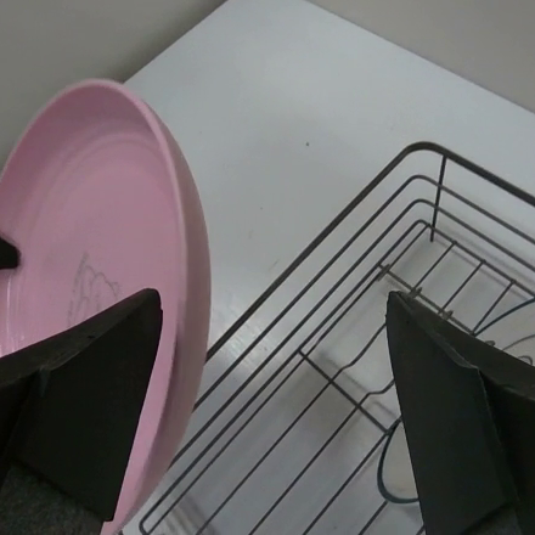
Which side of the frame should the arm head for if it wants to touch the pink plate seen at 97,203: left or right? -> left
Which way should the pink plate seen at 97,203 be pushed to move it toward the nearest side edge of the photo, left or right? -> left
